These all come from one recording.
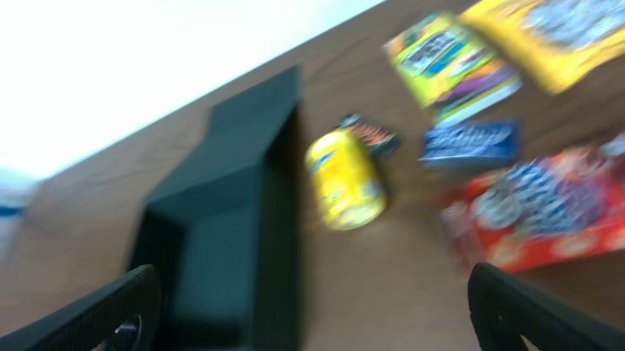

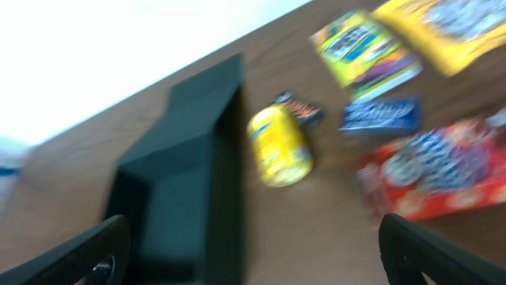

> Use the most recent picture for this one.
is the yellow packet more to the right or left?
Right.
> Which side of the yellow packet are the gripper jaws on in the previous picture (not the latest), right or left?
Left.
